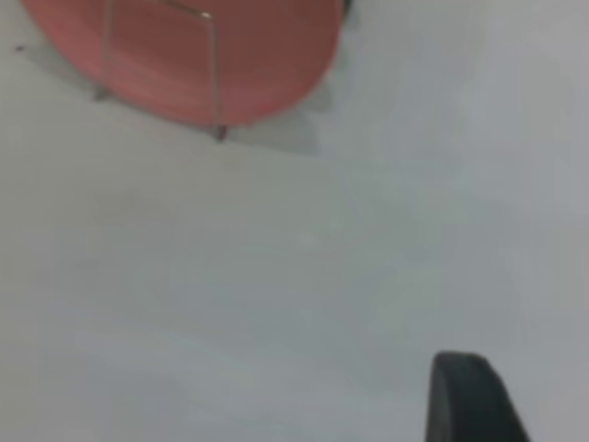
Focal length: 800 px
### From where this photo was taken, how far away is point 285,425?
Close to 16.7 inches.

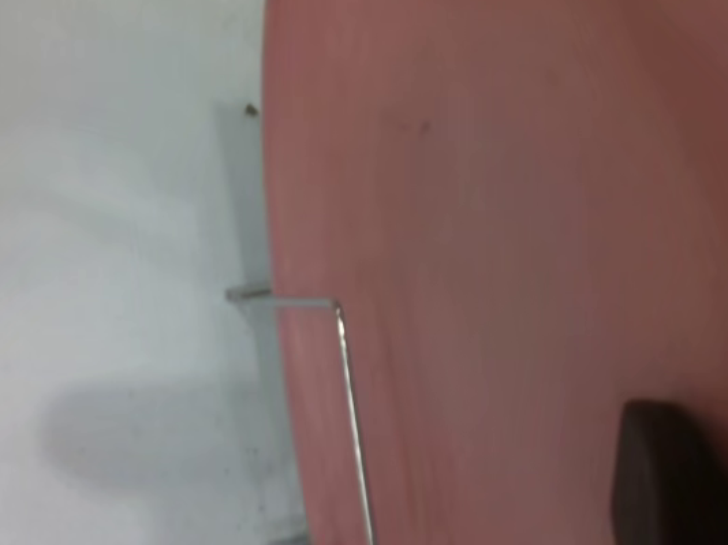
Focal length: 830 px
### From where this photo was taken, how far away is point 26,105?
Close to 10.9 inches.

